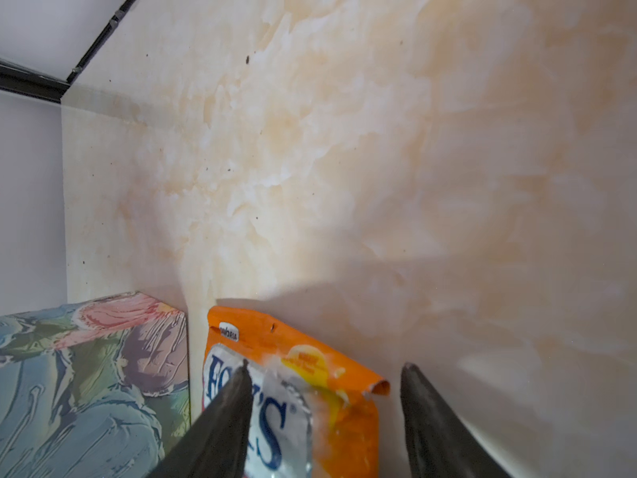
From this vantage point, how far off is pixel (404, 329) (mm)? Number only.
102
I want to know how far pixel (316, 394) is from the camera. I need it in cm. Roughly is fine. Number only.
9
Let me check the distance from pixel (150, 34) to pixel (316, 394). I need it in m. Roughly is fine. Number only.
0.30
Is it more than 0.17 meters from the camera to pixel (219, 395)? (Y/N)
N.
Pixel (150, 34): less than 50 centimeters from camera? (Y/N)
Y.
